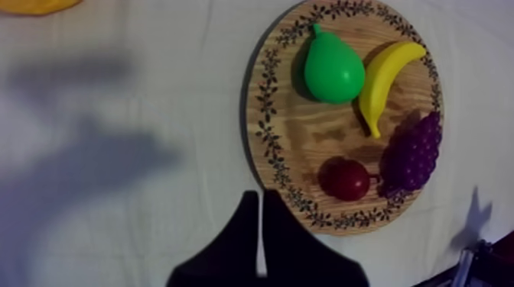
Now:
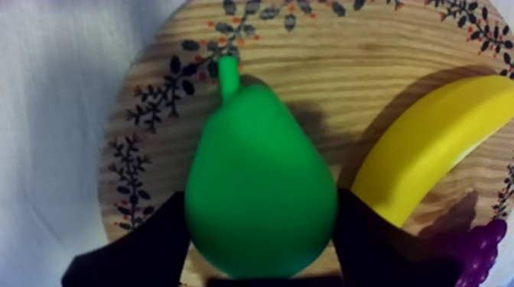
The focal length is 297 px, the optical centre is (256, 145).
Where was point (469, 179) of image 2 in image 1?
[412, 100]
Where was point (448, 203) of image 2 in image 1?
[405, 112]
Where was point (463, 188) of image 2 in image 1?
[410, 105]
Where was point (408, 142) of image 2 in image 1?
[379, 62]
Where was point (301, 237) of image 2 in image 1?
[356, 69]
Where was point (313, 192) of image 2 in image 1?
[355, 57]
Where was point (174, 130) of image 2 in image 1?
[293, 49]
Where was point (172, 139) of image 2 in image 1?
[292, 53]
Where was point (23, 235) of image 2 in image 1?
[165, 120]
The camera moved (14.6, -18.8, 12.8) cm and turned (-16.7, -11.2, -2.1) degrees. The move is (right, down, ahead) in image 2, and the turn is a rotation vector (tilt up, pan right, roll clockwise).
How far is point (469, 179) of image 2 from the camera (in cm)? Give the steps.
In image 1: (412, 100)
Lens distortion: too large to triangulate
Depth by eye ≈ 18.4 cm
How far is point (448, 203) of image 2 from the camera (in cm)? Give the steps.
In image 1: (405, 112)
Lens distortion: too large to triangulate
Depth by eye ≈ 19.1 cm
